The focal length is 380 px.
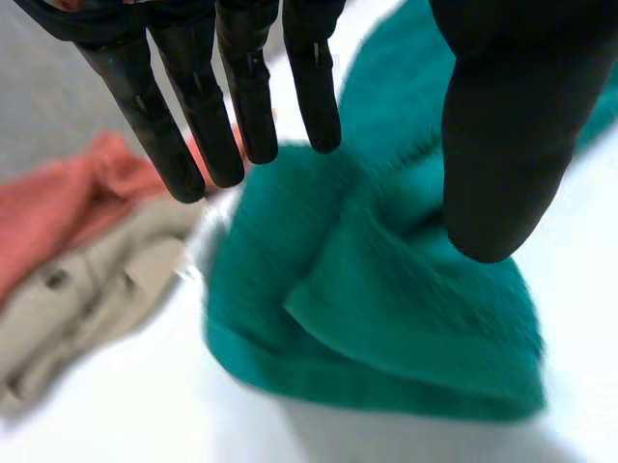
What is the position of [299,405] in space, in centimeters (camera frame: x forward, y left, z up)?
(17.3, 0.5, -7.8)

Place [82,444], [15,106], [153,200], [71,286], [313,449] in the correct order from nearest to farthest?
1. [313,449]
2. [82,444]
3. [71,286]
4. [153,200]
5. [15,106]

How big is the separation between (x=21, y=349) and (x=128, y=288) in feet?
0.248

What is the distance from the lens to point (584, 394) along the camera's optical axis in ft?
0.414

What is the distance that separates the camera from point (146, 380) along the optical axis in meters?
0.235

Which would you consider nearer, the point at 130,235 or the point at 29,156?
the point at 130,235

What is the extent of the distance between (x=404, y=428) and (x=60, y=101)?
621mm

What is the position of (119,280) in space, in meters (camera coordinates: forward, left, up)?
(0.285, 0.144, -0.034)

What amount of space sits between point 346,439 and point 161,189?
0.268 meters

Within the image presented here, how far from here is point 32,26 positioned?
497 mm

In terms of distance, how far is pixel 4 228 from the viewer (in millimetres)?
326

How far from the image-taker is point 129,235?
29.2 centimetres

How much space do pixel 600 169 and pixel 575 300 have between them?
8.1 cm

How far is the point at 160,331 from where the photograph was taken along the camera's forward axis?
26.2 cm

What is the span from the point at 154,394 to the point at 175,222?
0.143m

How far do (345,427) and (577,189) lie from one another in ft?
0.521

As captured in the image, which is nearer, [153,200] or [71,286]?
[71,286]

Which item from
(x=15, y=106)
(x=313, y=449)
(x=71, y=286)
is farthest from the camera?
(x=15, y=106)

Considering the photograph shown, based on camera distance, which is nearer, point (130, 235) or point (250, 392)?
point (250, 392)

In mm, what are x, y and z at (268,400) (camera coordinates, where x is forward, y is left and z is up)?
(183, 20, -81)

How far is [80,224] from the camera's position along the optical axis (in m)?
0.325

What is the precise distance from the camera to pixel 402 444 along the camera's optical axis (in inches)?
5.58

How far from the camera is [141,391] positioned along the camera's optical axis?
0.231 m
